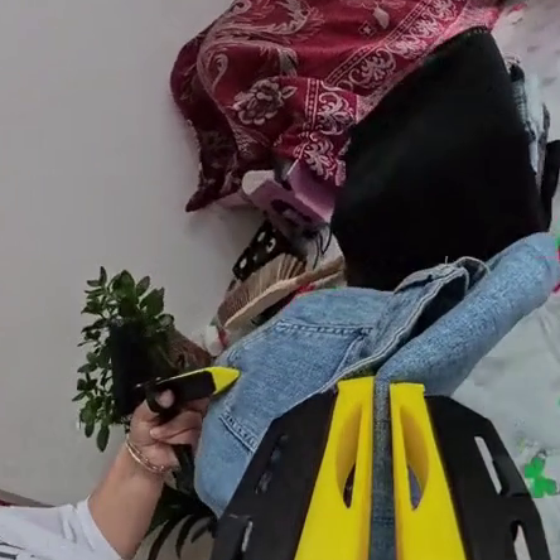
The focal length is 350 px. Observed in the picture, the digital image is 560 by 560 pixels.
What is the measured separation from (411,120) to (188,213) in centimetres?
101.7

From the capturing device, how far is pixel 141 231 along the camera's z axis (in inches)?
51.34

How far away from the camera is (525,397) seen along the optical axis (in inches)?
12.21

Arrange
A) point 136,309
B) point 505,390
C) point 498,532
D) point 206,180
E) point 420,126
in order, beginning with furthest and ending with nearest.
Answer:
point 206,180 > point 136,309 > point 420,126 > point 505,390 > point 498,532

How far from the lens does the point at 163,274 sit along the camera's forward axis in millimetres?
1342

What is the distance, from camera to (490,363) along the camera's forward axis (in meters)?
0.372

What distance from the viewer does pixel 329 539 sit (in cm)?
5.7

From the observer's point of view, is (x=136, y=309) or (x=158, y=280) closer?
(x=136, y=309)

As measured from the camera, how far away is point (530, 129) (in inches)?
13.19

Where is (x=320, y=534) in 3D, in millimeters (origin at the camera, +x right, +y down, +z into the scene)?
(6, 50, 58)

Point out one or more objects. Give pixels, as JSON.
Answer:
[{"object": "jeans", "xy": [389, 326]}]

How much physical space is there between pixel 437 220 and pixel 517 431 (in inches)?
11.41

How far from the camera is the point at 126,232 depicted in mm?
1282

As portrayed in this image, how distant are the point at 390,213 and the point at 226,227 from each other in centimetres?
97.8

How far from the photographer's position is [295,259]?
39.97 inches

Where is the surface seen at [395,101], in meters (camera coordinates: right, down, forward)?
(0.163, -0.293, 0.527)

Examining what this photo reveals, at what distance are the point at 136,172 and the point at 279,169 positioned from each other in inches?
22.93

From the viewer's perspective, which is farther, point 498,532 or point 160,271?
point 160,271
